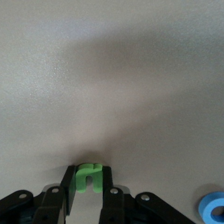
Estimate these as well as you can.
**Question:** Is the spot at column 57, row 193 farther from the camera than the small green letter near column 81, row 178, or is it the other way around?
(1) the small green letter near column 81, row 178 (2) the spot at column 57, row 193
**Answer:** (1) the small green letter near column 81, row 178

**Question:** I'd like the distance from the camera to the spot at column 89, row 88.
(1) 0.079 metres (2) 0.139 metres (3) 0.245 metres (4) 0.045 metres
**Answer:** (2) 0.139 metres

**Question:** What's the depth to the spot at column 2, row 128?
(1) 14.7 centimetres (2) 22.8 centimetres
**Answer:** (1) 14.7 centimetres

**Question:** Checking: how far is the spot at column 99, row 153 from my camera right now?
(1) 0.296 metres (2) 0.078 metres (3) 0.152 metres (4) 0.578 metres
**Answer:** (3) 0.152 metres

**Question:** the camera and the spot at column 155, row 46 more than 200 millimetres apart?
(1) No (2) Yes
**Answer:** (1) No

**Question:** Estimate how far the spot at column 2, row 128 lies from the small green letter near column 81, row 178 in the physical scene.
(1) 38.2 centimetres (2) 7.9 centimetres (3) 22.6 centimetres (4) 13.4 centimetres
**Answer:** (2) 7.9 centimetres

